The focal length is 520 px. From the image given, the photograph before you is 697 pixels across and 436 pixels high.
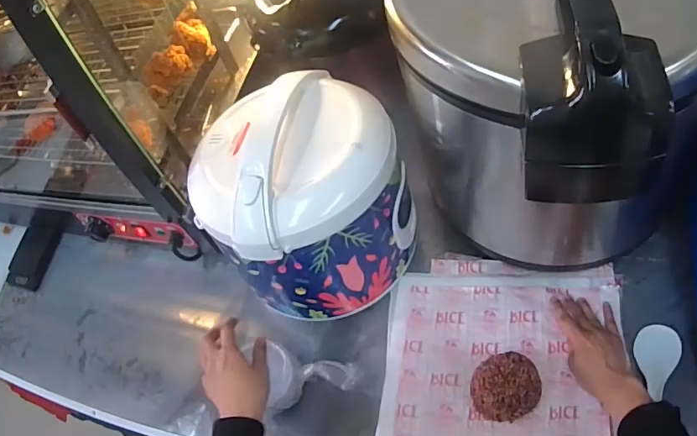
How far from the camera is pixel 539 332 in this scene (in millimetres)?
595

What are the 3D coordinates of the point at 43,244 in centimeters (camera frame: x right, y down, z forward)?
(-58.0, 6.6, 86.1)

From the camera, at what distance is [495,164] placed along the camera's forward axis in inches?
22.59

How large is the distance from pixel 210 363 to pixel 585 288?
46.8 centimetres

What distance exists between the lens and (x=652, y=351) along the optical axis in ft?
1.74

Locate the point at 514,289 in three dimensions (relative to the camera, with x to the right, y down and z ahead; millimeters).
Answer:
(212, 96, 643)

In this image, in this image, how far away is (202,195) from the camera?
0.57m

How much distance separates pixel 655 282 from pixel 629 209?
11.8 centimetres

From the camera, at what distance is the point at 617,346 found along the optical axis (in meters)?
0.53

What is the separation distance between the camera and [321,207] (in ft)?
1.85

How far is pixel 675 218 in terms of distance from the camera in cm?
60.8

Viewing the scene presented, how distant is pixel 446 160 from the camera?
58.6cm

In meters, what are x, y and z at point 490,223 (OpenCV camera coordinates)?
(0.180, 0.008, 0.644)

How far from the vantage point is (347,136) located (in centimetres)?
55.8
